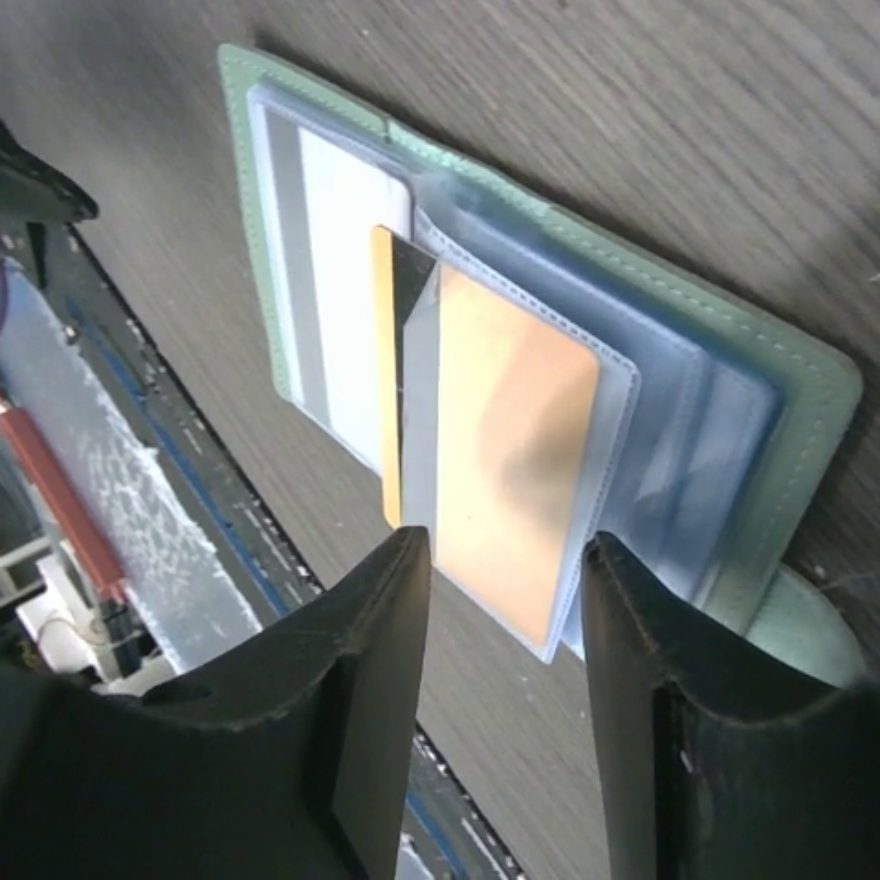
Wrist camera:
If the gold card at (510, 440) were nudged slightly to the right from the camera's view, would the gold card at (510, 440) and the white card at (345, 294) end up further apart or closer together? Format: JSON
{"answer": "further apart"}
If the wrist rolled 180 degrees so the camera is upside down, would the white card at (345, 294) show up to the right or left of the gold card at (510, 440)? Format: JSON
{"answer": "right"}
